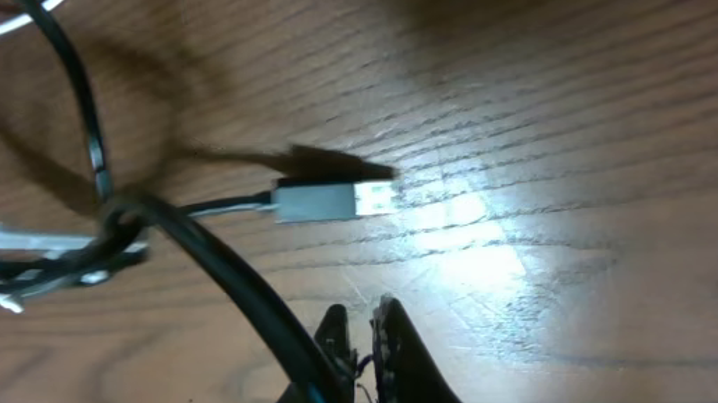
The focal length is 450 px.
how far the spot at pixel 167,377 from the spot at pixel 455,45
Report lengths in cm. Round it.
about 21 cm
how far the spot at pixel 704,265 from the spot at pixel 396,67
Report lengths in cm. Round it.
about 11 cm
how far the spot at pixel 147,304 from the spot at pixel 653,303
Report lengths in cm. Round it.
about 21 cm
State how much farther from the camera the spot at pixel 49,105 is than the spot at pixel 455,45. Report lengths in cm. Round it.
about 4 cm
